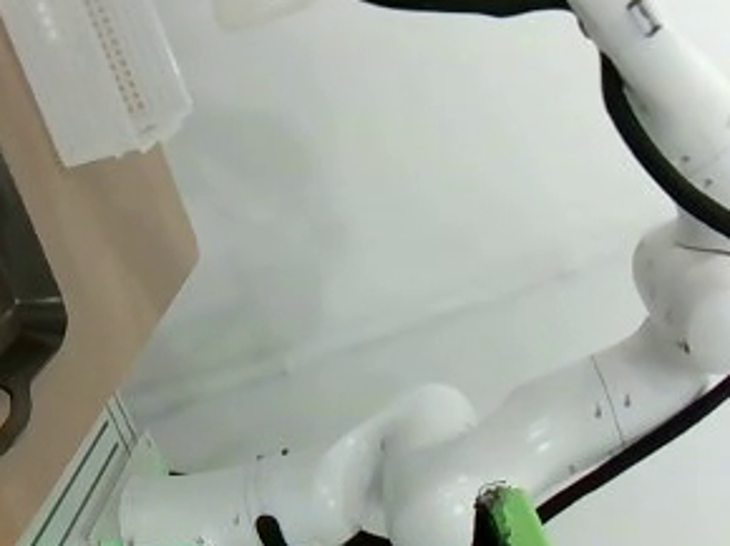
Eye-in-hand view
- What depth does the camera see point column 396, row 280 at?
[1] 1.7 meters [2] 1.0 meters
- 1
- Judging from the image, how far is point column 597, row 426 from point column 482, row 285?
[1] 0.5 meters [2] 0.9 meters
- 2
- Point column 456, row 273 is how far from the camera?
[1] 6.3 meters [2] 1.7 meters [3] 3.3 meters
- 2
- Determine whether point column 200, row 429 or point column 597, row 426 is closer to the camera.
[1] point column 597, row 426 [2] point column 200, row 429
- 1
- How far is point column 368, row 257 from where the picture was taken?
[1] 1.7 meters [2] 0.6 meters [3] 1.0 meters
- 1
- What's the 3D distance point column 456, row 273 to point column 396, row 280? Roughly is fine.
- 0.1 meters
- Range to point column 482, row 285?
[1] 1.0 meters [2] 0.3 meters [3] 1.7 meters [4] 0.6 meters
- 3
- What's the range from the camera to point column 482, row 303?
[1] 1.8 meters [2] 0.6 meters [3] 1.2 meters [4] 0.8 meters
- 1
